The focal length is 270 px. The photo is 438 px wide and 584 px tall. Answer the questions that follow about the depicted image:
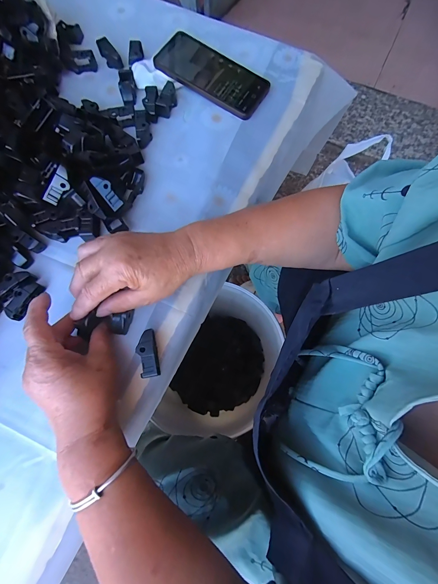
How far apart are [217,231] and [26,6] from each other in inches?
17.70

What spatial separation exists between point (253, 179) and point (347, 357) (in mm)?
258

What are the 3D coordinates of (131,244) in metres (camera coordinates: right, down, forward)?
(-0.084, -0.045, 0.256)

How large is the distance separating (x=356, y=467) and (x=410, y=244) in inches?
6.43

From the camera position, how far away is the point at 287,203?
297mm

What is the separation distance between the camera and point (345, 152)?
2.155 ft

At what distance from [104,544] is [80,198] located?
0.326 metres

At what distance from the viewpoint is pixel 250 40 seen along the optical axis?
445mm

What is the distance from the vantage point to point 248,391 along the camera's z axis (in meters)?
0.643

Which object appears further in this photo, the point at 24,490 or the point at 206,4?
the point at 206,4

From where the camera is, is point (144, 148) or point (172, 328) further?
point (144, 148)

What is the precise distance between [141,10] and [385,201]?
0.548 meters

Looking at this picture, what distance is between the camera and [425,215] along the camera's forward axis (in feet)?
0.599

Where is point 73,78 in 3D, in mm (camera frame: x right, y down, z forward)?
(-226, -332, 416)

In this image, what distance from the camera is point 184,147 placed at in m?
0.380

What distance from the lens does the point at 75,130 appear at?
0.322 meters

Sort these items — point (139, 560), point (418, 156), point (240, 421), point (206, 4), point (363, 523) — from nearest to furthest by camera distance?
point (363, 523) < point (139, 560) < point (240, 421) < point (418, 156) < point (206, 4)

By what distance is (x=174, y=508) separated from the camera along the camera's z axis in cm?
24.1

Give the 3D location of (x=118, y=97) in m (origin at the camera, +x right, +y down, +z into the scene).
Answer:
(-0.149, -0.287, 0.396)

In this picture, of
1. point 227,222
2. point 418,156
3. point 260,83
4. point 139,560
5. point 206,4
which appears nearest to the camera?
point 139,560

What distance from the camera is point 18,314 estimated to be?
29.9 centimetres

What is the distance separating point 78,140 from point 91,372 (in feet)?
0.879

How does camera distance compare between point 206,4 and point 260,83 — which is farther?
point 206,4
